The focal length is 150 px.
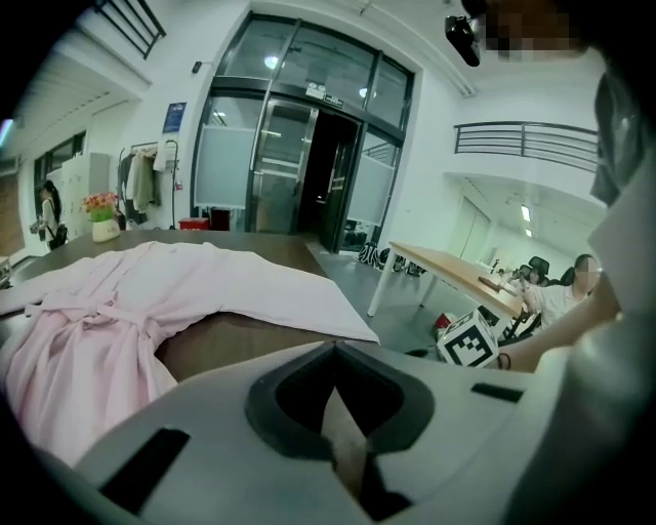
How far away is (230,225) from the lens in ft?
7.468

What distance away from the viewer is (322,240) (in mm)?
3387

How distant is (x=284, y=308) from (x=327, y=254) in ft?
8.752

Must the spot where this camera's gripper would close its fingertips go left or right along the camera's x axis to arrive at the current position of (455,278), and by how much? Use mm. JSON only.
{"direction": "right", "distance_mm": 711}

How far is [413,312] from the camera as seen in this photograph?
5.573 feet

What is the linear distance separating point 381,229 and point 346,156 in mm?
1603

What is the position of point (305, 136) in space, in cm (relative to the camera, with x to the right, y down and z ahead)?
(-39.5, -199.0, 200.5)

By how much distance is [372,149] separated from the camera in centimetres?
251.5

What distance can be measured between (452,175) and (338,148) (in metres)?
2.650

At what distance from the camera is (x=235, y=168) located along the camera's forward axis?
1927 millimetres

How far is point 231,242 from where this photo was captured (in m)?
0.493

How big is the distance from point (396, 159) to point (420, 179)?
0.652m

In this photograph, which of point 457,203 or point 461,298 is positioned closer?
point 461,298

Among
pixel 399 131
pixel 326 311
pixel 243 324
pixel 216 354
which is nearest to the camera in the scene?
pixel 216 354

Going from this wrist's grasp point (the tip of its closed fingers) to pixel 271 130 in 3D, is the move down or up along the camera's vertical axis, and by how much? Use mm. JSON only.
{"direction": "up", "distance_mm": 2072}

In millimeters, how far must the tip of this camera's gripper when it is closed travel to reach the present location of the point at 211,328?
195

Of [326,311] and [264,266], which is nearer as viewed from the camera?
[326,311]

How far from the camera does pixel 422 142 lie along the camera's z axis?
2310mm

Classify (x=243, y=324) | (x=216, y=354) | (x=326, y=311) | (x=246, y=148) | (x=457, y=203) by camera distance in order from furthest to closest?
(x=457, y=203) > (x=246, y=148) > (x=326, y=311) > (x=243, y=324) > (x=216, y=354)

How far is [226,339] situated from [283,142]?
2.733 m

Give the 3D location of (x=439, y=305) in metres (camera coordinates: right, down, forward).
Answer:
(1.577, 0.597, 1.970)

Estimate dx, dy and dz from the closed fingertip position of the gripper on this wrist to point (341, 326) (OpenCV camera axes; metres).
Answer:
(0.009, 0.049, 0.134)

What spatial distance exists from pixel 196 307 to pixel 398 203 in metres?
3.203

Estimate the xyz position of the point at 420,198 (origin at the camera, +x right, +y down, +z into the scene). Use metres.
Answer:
(1.868, -1.381, 2.845)

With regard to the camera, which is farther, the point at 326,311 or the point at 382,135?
the point at 382,135

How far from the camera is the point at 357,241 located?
3.306m

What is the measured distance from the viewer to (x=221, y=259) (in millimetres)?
343
